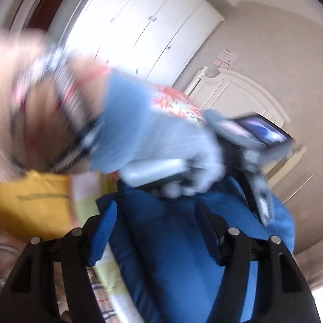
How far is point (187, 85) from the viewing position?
1.877 m

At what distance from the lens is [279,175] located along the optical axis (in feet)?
3.107

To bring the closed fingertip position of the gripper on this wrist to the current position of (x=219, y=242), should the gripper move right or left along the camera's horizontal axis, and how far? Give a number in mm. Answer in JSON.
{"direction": "right", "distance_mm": 36}

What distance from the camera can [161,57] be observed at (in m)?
1.683

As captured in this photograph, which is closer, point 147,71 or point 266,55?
point 266,55

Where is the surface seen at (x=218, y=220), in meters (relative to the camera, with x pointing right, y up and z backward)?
(0.037, -0.038, -0.090)

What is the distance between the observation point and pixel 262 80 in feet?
3.568

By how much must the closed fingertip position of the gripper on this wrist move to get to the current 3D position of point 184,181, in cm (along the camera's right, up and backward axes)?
(2.8, 1.7, -3.3)

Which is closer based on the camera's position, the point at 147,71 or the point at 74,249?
the point at 74,249

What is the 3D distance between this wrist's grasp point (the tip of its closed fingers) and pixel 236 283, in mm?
94

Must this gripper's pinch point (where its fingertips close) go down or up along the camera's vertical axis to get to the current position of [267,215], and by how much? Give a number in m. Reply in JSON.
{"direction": "down", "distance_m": 0.035}

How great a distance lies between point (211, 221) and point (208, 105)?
1.685m

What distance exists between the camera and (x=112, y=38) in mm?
1259

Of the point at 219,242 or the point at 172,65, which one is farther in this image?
the point at 172,65

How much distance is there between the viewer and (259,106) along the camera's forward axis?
1.108 meters

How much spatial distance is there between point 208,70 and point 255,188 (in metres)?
1.940

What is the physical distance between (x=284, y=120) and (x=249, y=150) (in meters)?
1.282

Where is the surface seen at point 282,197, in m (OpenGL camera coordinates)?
(0.978, -0.287, -0.924)

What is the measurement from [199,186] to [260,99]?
1.401 meters

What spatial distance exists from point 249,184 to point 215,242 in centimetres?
10.5

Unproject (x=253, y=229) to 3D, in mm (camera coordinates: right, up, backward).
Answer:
(113, -82, -148)

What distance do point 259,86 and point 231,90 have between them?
310 mm

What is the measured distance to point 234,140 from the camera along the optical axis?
135mm

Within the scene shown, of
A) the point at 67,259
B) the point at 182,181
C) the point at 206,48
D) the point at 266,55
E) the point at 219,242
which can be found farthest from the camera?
the point at 206,48

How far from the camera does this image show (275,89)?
0.997 meters

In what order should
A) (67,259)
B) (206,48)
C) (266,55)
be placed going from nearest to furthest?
(67,259) → (266,55) → (206,48)

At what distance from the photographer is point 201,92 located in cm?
164.2
